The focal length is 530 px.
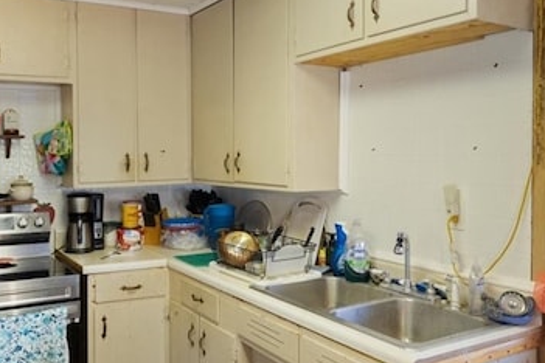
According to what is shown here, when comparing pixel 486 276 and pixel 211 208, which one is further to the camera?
pixel 211 208

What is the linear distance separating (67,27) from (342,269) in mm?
1879

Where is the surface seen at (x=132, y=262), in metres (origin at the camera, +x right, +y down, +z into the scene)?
(-0.71, 0.42, 2.61)

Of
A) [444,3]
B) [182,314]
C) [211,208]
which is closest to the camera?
[444,3]

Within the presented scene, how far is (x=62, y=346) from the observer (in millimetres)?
2291

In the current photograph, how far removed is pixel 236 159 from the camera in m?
2.75

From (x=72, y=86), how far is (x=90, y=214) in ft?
2.37

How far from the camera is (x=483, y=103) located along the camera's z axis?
203cm

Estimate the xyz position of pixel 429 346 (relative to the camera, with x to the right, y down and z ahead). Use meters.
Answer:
(0.44, 0.47, 1.61)

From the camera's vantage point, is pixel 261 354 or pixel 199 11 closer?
pixel 261 354

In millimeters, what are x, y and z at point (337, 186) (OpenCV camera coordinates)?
(294, 25, 2579)

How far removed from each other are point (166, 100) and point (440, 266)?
5.70 feet

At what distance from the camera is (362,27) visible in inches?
80.0

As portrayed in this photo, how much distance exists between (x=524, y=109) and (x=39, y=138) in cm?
237

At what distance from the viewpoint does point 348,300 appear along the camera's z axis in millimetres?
2295

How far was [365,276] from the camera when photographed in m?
2.32

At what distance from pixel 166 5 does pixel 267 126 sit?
1.07 meters

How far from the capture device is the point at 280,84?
2452 mm

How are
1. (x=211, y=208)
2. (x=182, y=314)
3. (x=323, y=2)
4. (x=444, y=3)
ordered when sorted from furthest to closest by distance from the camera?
(x=211, y=208)
(x=182, y=314)
(x=323, y=2)
(x=444, y=3)

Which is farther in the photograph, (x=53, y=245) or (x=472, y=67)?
(x=53, y=245)

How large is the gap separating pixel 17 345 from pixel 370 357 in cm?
149

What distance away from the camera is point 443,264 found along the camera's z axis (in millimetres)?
2181

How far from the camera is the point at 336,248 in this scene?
2.48 metres
